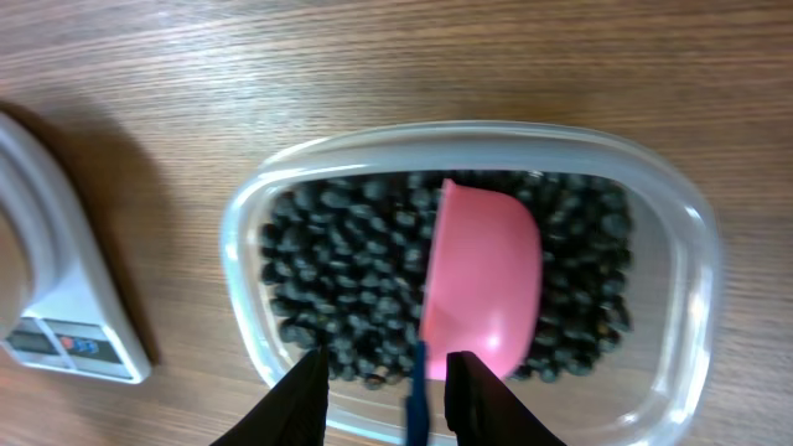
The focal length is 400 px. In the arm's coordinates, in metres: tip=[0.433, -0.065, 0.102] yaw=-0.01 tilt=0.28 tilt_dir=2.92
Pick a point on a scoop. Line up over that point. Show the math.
Scoop: at (486, 222)
Going straight down, the gripper lands at: (436, 262)
Error right in the picture ≈ 0.017 m
Error up in the picture ≈ 0.019 m
Picture right, in the arm's axes = (cos(yaw), sin(yaw)) = (cos(-0.01), sin(-0.01)) = (1.000, -0.010)
Picture up, in the arm's axes = (-sin(yaw), cos(yaw)) = (0.010, 1.000)
Move = error right × picture right + error up × picture up = 0.017 × (1.000, -0.010) + 0.019 × (0.010, 1.000) = (0.017, 0.019) m
Target = tip + move = (0.433, -0.065) + (0.017, 0.019) = (0.450, -0.046) m
Distance to move = √(0.017² + 0.019²) = 0.025 m
Already lined up (within 0.02 m)? 0.025 ≥ 0.02, so no
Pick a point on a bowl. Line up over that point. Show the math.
Bowl: at (623, 406)
Going straight down, the gripper lands at: (436, 262)
Error right in the picture ≈ 0.093 m
Error up in the picture ≈ -0.097 m
Picture right, in the arm's axes = (cos(yaw), sin(yaw)) = (cos(-0.01), sin(-0.01)) = (1.000, -0.010)
Picture up, in the arm's axes = (-sin(yaw), cos(yaw)) = (0.010, 1.000)
Move = error right × picture right + error up × picture up = 0.093 × (1.000, -0.010) + (-0.097) × (0.010, 1.000) = (0.092, -0.098) m
Target = tip + move = (0.433, -0.065) + (0.092, -0.098) = (0.525, -0.163) m
Distance to move = √(0.092² + (-0.098)²) = 0.134 m
Already lined up (within 0.02 m)? 0.134 ≥ 0.02, so no
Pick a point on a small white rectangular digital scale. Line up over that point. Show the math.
Small white rectangular digital scale: at (70, 336)
Going straight down, the gripper lands at: (436, 262)
Error right in the picture ≈ -0.286 m
Error up in the picture ≈ -0.126 m
Picture right, in the arm's axes = (cos(yaw), sin(yaw)) = (cos(-0.01), sin(-0.01)) = (1.000, -0.010)
Picture up, in the arm's axes = (-sin(yaw), cos(yaw)) = (0.010, 1.000)
Move = error right × picture right + error up × picture up = -0.286 × (1.000, -0.010) + (-0.126) × (0.010, 1.000) = (-0.287, -0.123) m
Target = tip + move = (0.433, -0.065) + (-0.287, -0.123) = (0.146, -0.188) m
Distance to move = √((-0.287)² + (-0.123)²) = 0.312 m
Already lined up (within 0.02 m)? 0.312 ≥ 0.02, so no
